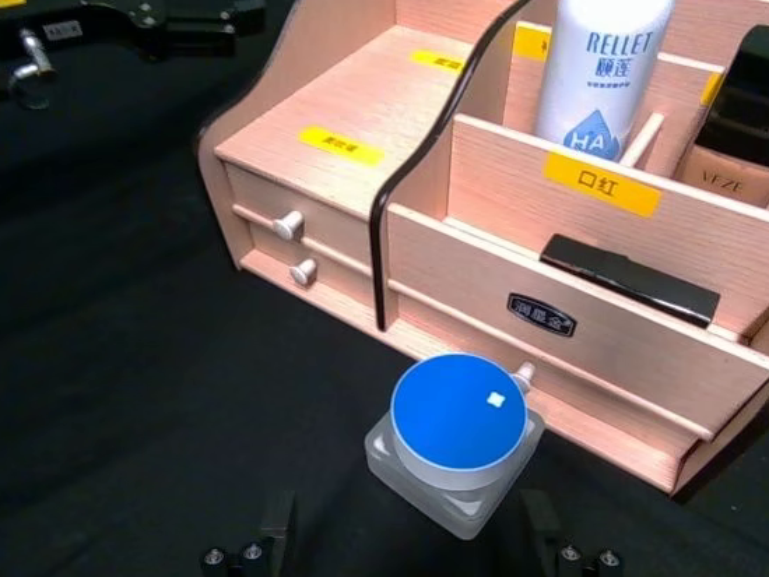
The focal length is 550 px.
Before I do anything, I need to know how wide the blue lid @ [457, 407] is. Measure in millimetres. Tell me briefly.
A gripper closing on the blue lid @ [457, 407] needs an opening of about 52 mm.

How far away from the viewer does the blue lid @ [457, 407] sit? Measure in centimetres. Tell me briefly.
The depth of the blue lid @ [457, 407] is 21.8 cm.

